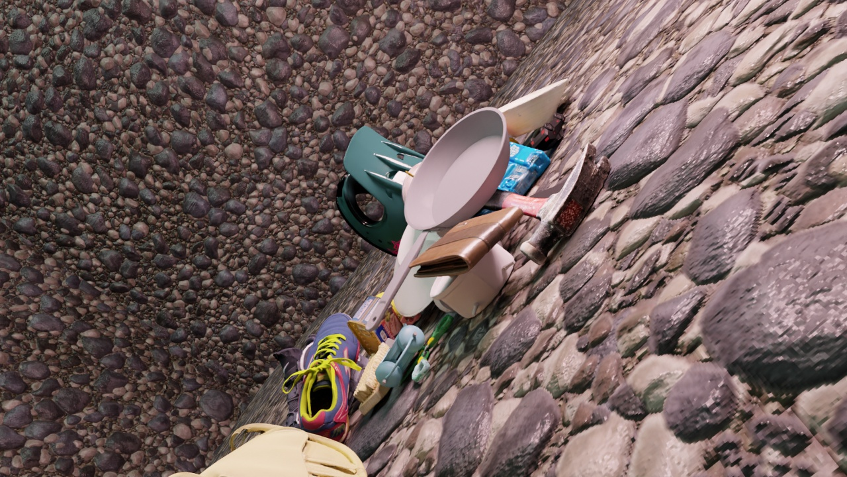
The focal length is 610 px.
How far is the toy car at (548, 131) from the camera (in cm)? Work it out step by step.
Opposite edges: (528, 146), (564, 116)
Real span across the view ≈ 7.4 cm
Apparent span = √((564 − 528)² + (146 − 116)²) = 47 px
Distance = focal length × real span / apparent span = 610 × 7.4 / 47 = 96.0 cm
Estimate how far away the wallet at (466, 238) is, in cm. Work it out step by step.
Opposite edges: (428, 277), (512, 207)
Real span across the view ≈ 12.4 cm
Apparent span = √((512 − 428)² + (277 − 207)²) = 109 px
Distance = focal length × real span / apparent span = 610 × 12.4 / 109 = 69.4 cm
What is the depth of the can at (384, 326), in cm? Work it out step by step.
Opposite edges: (353, 333), (392, 302)
Real span across the view ≈ 7.7 cm
Apparent span = √((392 − 353)² + (333 − 302)²) = 50 px
Distance = focal length × real span / apparent span = 610 × 7.7 / 50 = 93.9 cm
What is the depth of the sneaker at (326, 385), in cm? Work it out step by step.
Opposite edges: (339, 312), (339, 442)
Real span across the view ≈ 19.8 cm
Apparent span = 442 − 312 = 130 px
Distance = focal length × real span / apparent span = 610 × 19.8 / 130 = 92.9 cm
